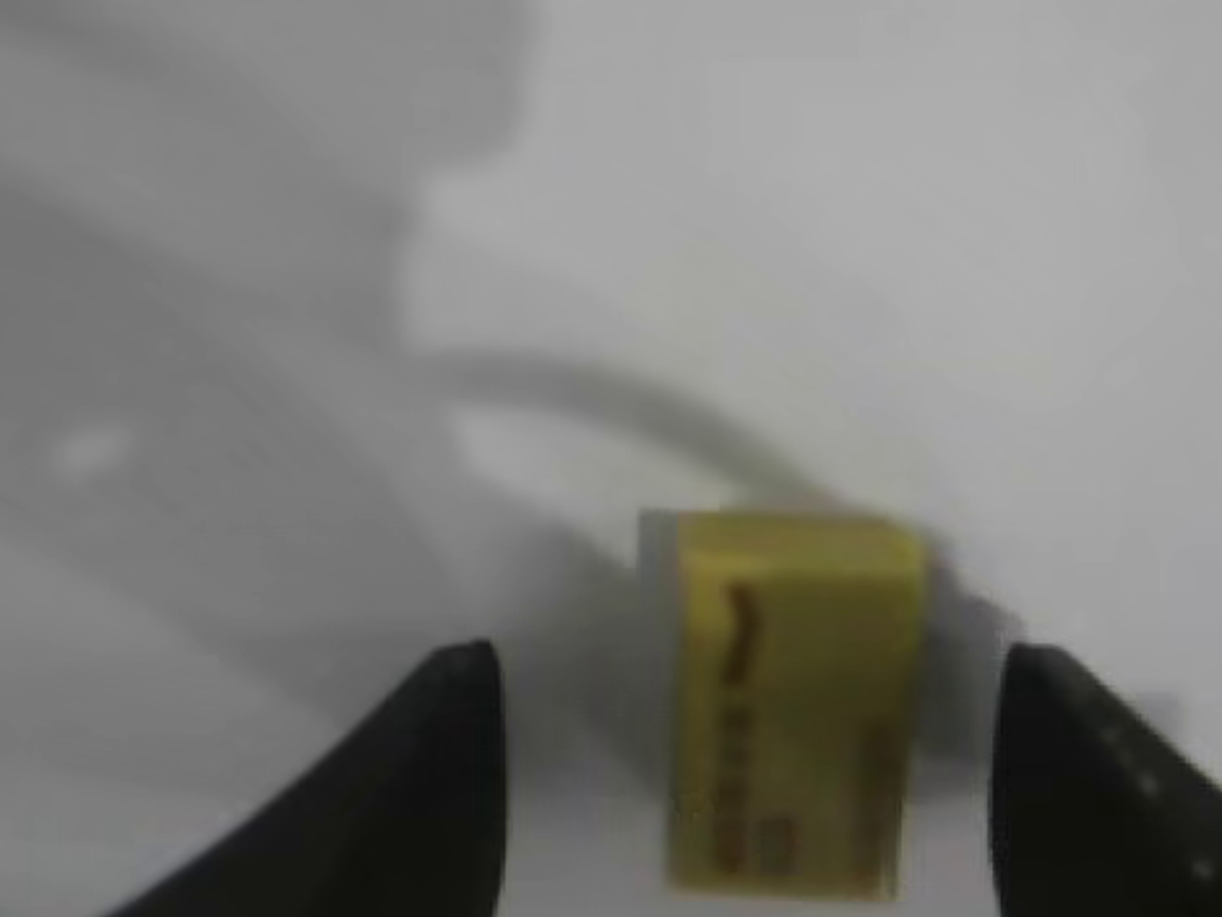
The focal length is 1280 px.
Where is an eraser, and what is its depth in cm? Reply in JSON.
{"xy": [790, 694], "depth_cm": 11.1}
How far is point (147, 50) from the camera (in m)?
0.11
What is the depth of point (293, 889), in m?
0.08
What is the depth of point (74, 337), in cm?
11.4
